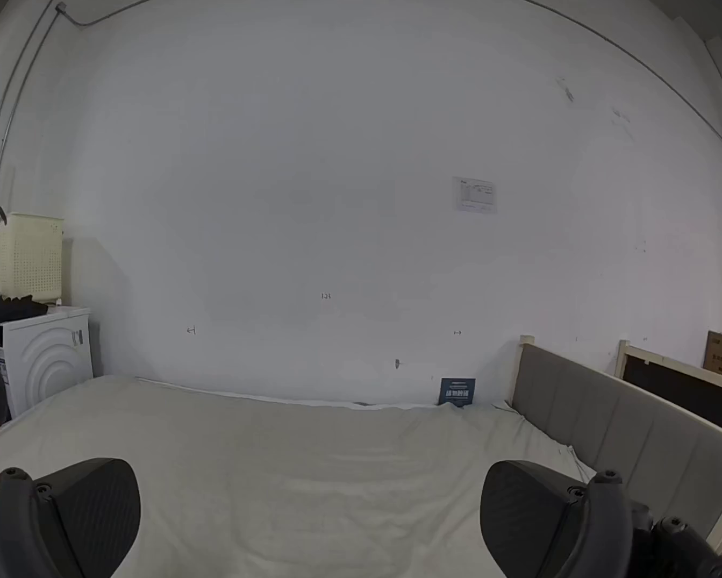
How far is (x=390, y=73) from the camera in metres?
1.33

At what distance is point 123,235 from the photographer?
1260 millimetres

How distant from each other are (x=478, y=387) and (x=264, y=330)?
3.488ft

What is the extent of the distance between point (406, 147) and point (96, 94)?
1992 millimetres

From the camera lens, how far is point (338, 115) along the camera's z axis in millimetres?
1316

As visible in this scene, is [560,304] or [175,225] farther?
[560,304]

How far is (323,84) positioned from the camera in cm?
130.7

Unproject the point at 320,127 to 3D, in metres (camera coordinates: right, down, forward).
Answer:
(-0.164, -0.762, 1.312)

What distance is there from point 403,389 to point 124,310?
1.49m

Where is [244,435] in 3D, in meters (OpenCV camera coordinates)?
(-0.370, 0.478, 0.868)

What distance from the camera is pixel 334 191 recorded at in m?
1.32

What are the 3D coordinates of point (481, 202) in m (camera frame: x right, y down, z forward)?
(0.581, -0.413, 1.368)

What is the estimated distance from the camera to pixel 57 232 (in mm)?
1064

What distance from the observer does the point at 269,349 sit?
132.0 centimetres

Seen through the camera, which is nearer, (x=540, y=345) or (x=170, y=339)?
(x=170, y=339)

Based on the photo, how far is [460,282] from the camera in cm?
137.0

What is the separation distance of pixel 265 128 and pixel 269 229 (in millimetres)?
512

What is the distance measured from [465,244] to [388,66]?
98.4cm

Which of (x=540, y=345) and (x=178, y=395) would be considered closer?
(x=178, y=395)

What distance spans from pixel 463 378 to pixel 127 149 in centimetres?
215.1

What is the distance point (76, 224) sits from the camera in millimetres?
1235
